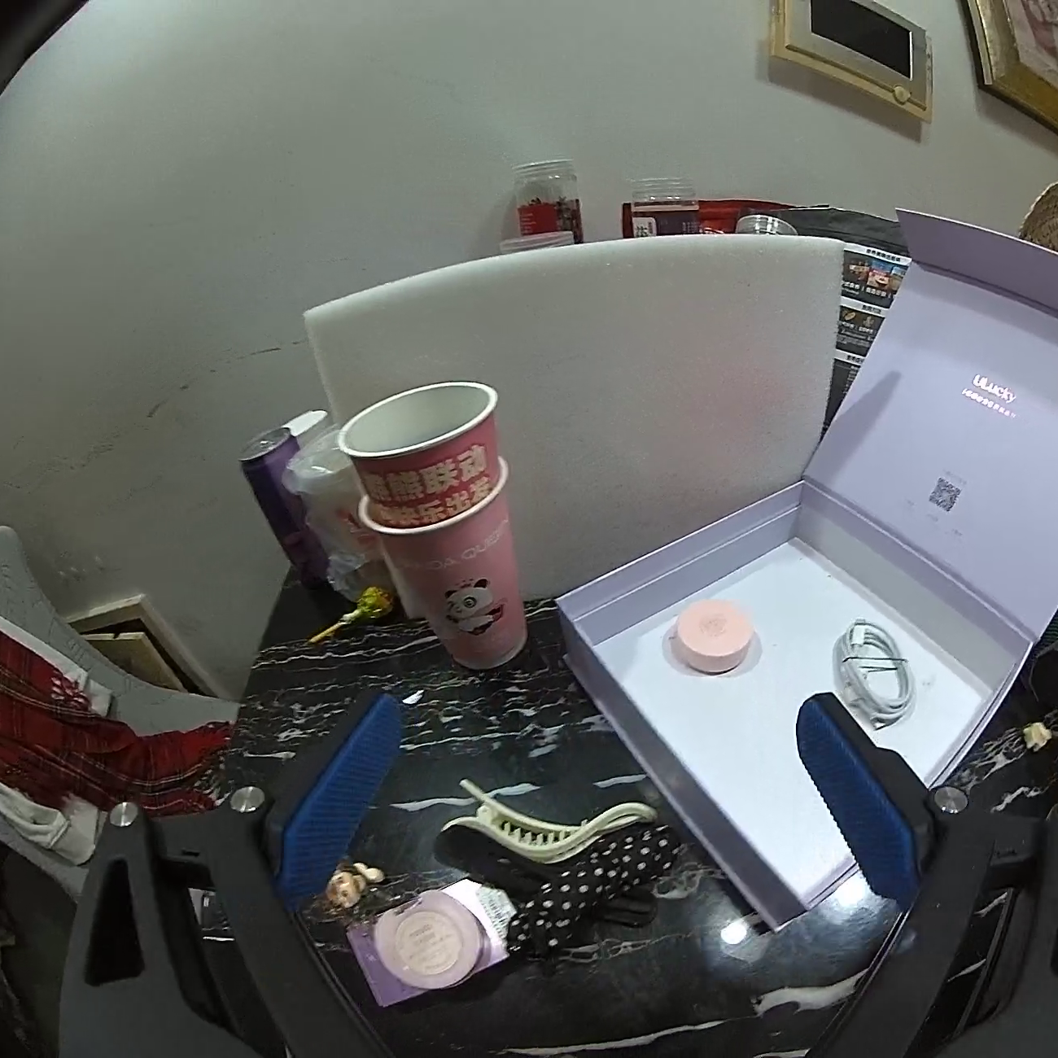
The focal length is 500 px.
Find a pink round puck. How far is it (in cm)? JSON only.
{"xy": [711, 633], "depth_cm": 30.6}
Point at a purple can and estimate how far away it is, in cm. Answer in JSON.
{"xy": [264, 461], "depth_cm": 33.3}
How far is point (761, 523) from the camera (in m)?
0.36
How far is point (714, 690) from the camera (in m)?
0.30
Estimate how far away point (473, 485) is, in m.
0.24
